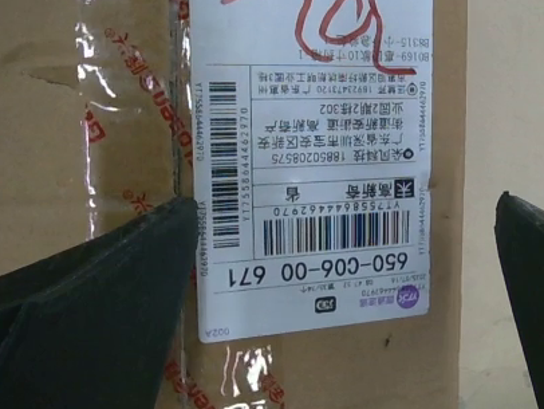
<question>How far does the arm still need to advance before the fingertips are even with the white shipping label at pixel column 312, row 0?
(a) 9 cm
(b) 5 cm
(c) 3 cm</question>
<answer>b</answer>
